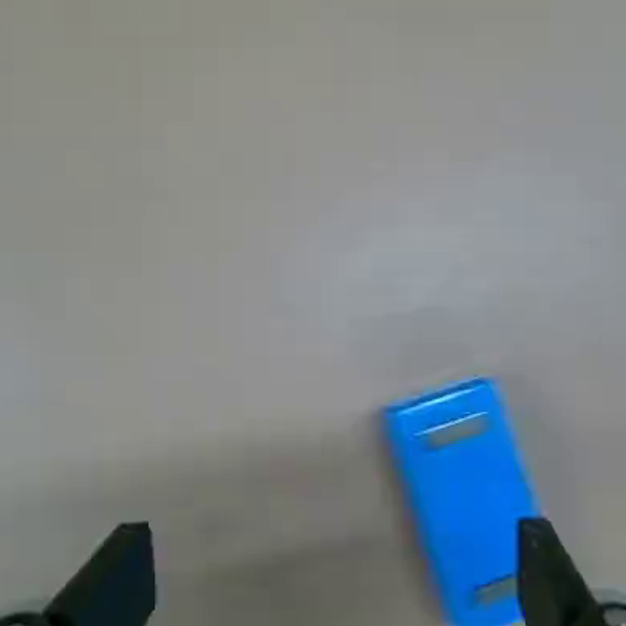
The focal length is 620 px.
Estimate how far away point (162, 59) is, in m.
0.33
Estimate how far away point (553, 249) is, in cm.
32.6
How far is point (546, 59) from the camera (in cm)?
33.4
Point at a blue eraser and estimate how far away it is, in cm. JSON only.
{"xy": [452, 439], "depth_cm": 28.6}
